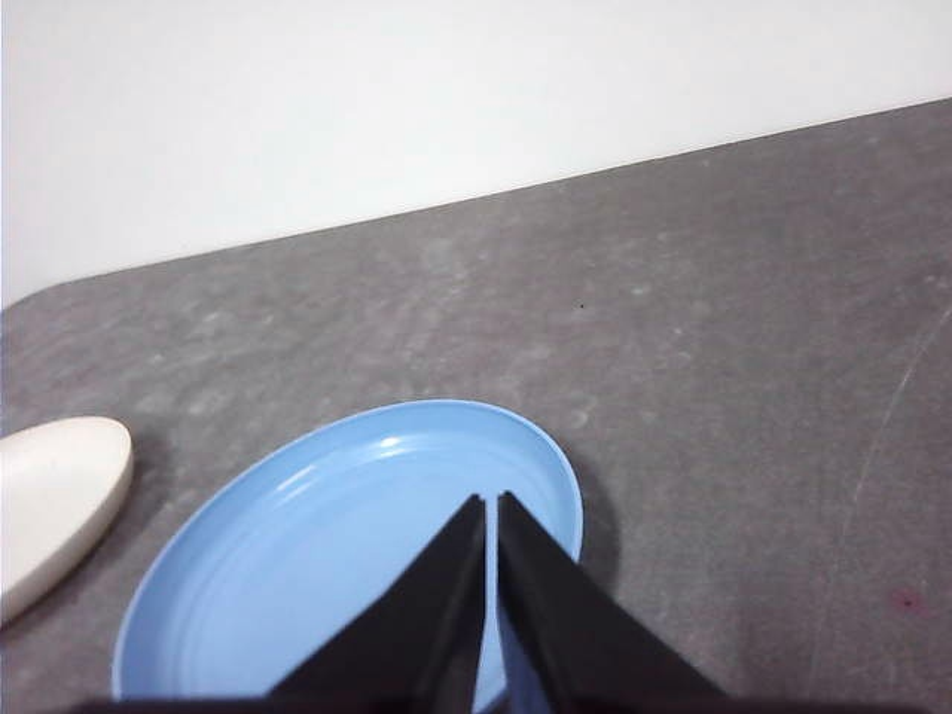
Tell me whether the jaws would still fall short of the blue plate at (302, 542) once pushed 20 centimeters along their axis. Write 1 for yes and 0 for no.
0
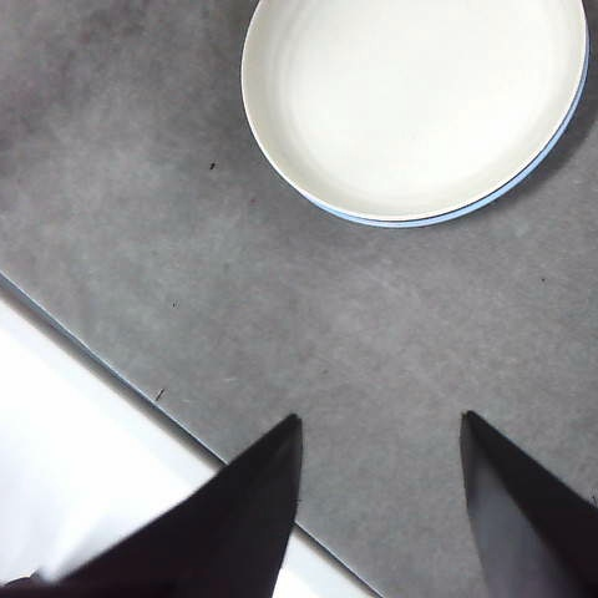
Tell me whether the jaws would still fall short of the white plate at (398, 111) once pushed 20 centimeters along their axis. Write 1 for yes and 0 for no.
1
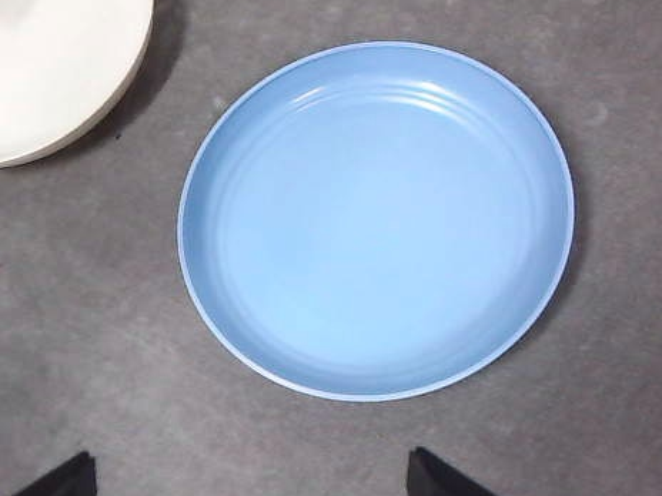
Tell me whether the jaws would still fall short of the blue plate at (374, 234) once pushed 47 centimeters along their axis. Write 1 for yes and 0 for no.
0
